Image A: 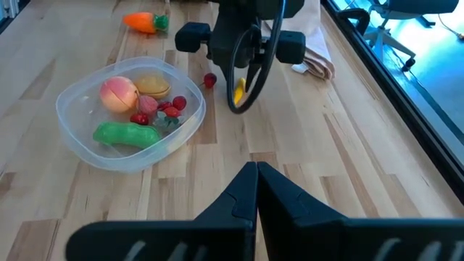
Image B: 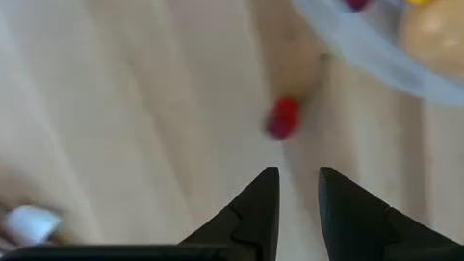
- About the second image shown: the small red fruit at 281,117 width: 1.7 cm
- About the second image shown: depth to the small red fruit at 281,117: 17.5 cm
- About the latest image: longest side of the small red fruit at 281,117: 2.5 cm
